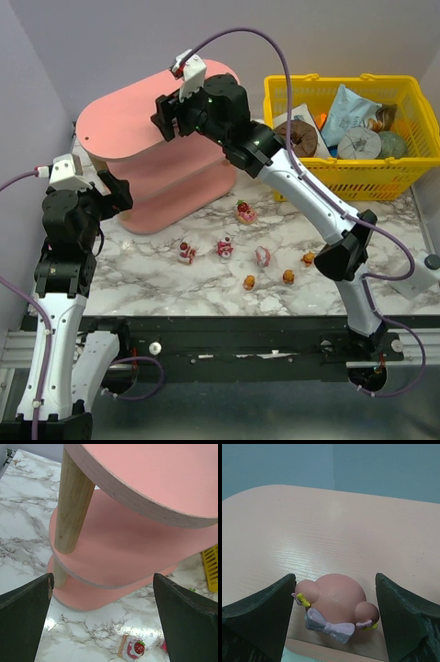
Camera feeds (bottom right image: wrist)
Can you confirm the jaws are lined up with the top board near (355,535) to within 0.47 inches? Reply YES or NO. NO
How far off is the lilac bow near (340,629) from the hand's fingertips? 1.9 inches, roughly.
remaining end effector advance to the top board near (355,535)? Around 2.5 inches forward.
